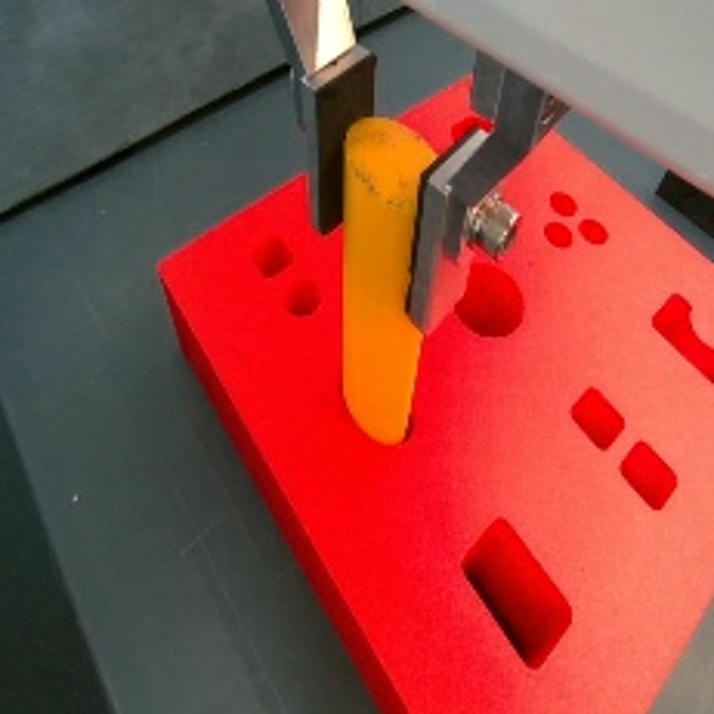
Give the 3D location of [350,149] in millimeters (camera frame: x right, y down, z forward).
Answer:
(-2, -43, 132)

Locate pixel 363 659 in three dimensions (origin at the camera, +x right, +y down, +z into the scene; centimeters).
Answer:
(0.2, 8.3, 17.8)

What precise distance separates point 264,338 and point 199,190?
153mm

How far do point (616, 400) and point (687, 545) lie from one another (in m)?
0.05

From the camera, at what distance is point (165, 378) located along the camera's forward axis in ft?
0.84

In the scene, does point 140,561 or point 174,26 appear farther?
point 174,26

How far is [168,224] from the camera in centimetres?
30.8

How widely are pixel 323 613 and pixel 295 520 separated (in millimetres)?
44

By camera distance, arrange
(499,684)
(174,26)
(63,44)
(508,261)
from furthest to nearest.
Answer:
(174,26) > (63,44) > (508,261) > (499,684)

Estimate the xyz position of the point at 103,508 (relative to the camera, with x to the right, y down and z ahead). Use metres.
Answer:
(-0.118, 0.053, 0.223)

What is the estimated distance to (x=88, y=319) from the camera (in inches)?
10.68

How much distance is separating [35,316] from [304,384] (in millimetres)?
177

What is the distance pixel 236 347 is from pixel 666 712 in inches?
8.28

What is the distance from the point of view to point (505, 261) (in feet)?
0.78

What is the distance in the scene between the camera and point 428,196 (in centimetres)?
10.8

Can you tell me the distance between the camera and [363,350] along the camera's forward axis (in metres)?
0.16

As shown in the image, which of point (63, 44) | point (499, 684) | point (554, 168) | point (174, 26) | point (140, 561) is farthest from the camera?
point (174, 26)

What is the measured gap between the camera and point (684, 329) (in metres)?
0.23

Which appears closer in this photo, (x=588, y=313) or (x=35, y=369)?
(x=588, y=313)

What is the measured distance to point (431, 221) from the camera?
0.361 feet

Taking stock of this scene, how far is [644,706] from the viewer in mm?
154

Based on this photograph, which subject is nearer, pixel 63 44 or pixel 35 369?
pixel 35 369

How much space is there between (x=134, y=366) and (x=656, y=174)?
0.37 metres
